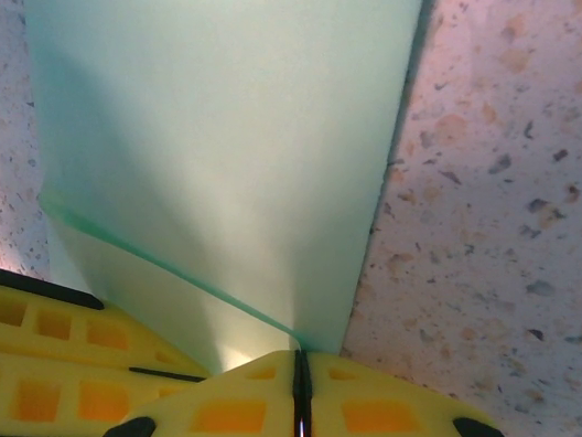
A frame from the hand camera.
viewer distance to the surface at (209, 248):
0.098 metres.
the surface at (201, 391) ↔ the surface at (195, 33) distance:
0.065 metres.
nearer item, the surface at (88, 138) vs the surface at (444, 32):
The surface at (444, 32).
the surface at (195, 33) distance from lens:
0.082 metres.
the surface at (225, 200) depth value:
0.092 metres.
